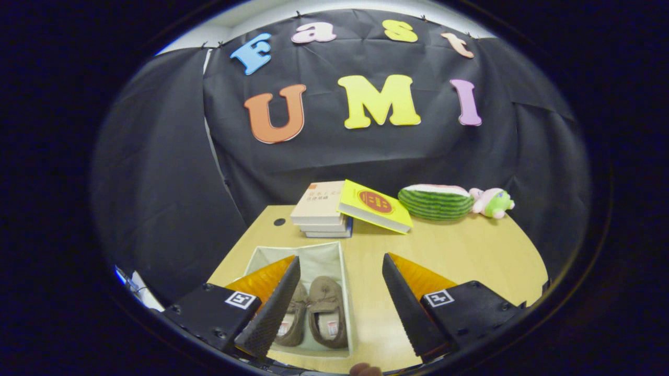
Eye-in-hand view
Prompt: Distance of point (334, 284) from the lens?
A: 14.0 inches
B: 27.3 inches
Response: A

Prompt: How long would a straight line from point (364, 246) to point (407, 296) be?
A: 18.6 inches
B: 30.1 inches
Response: A

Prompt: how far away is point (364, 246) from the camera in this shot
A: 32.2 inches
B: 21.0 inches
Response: B

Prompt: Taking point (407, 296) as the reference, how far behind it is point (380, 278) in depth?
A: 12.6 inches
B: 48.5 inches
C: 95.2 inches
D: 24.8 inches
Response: A

